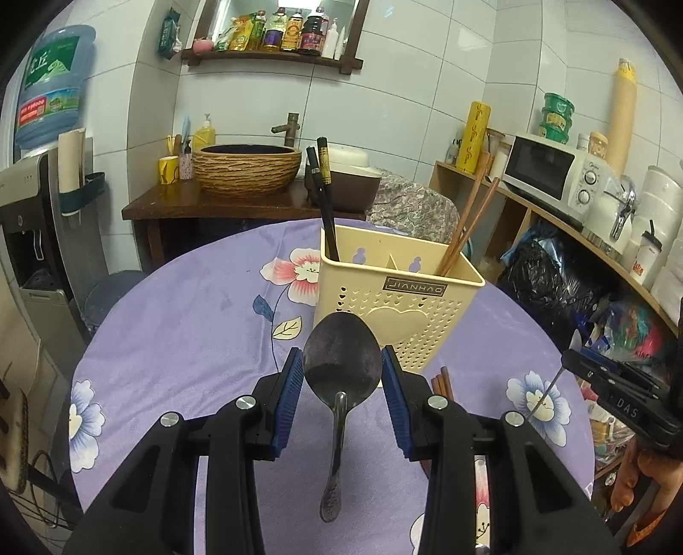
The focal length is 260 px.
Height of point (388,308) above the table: 11.6 cm
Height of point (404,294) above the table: 13.1 cm
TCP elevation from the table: 13.9 cm
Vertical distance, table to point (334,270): 14.4 cm
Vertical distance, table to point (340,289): 12.8 cm
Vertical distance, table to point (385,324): 9.8 cm
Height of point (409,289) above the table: 13.6 cm
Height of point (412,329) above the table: 9.4 cm
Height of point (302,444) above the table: 0.0 cm
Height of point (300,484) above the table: 0.0 cm
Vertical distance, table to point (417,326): 9.7 cm
